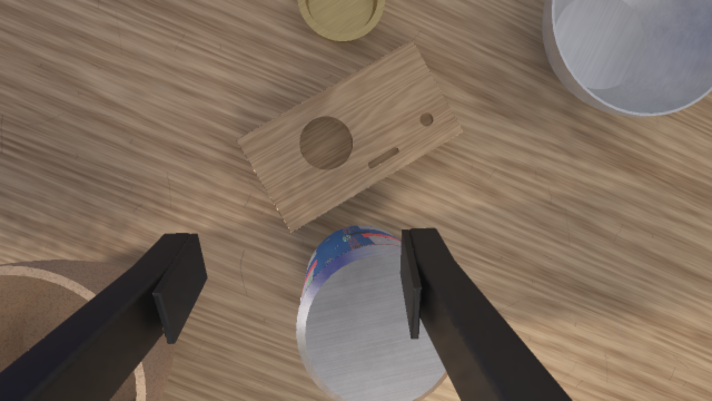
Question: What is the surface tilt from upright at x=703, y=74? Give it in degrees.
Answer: 17

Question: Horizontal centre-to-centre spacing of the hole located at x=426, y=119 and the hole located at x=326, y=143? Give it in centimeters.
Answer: 6.5

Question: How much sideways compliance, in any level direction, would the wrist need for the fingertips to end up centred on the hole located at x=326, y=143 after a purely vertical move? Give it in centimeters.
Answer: 5.0

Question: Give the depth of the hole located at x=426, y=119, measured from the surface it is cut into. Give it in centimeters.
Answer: 0.4

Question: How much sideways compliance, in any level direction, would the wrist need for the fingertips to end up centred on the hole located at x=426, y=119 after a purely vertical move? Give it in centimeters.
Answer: 9.7

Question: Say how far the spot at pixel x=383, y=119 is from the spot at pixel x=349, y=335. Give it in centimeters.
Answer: 13.9

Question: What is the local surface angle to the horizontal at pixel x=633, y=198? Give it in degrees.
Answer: 0

